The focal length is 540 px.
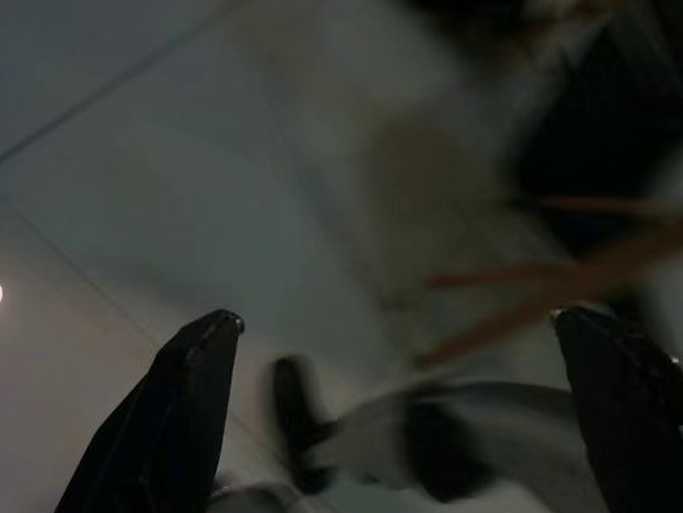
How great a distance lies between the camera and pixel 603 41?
834mm

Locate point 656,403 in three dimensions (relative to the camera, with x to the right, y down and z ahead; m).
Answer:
(0.045, 0.021, 0.076)

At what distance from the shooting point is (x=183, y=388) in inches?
3.17

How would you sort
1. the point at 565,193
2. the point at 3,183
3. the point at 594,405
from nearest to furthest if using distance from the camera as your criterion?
1. the point at 594,405
2. the point at 3,183
3. the point at 565,193

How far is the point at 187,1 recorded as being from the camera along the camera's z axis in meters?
0.86

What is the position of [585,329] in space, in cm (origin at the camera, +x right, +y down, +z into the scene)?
(4.6, 1.4, 9.9)

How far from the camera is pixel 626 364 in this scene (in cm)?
8.5

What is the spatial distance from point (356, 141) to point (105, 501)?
97.4 centimetres

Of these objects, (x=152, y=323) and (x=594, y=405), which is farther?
(x=152, y=323)

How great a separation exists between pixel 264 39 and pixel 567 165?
552 millimetres

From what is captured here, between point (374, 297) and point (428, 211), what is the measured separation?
10.13 inches

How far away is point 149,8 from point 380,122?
460 millimetres

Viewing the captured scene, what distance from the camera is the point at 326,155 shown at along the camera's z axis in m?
0.94

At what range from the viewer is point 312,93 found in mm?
961

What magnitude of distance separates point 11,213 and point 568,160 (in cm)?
80.3

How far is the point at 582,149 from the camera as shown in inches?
33.56

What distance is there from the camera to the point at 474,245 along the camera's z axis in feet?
3.75

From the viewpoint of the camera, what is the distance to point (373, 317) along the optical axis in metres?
0.92

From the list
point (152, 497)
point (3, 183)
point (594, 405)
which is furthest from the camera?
point (3, 183)

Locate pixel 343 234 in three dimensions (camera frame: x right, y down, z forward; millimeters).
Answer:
(3, -38, 923)

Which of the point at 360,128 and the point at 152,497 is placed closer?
the point at 152,497

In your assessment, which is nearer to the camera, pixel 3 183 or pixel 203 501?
pixel 203 501

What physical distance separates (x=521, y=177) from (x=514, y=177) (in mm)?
40
